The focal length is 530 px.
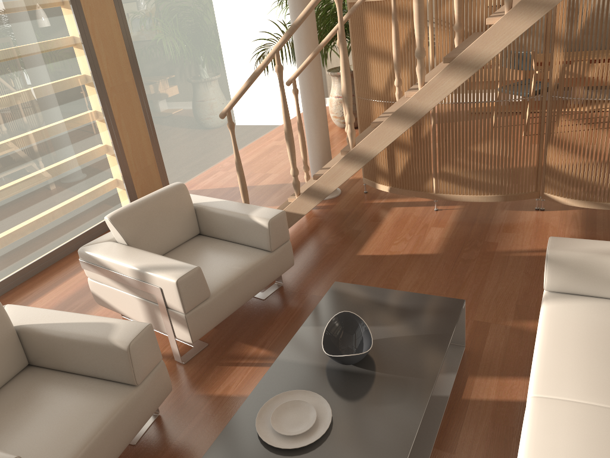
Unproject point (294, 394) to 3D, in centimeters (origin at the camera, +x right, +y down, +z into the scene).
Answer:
(-4, 67, 215)

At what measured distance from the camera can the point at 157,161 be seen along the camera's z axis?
5250 mm

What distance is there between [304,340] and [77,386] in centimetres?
100

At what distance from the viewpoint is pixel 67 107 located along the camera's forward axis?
428cm

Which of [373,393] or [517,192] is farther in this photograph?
[517,192]

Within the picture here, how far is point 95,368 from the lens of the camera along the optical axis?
7.43ft

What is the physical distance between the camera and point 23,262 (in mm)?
4052

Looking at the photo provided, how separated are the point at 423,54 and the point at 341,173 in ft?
2.75

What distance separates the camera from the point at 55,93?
13.7ft

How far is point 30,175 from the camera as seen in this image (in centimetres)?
404

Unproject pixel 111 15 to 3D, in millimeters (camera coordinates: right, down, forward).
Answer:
(-1681, -1858, 4595)

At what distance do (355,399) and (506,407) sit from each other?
0.74 meters

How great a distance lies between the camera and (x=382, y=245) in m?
3.82

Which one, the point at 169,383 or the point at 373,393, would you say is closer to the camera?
the point at 373,393

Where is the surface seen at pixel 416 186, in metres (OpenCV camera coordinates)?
(0.90, -0.34, 4.25)

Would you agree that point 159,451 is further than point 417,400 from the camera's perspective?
Yes

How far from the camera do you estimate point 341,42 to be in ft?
9.34

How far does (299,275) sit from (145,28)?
298cm

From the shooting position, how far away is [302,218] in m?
4.44

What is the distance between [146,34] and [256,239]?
2894 mm

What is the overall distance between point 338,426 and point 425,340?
0.61 metres

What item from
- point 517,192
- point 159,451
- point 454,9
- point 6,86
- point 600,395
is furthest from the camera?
point 517,192

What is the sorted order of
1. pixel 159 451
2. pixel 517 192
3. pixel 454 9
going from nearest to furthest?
pixel 159 451
pixel 454 9
pixel 517 192
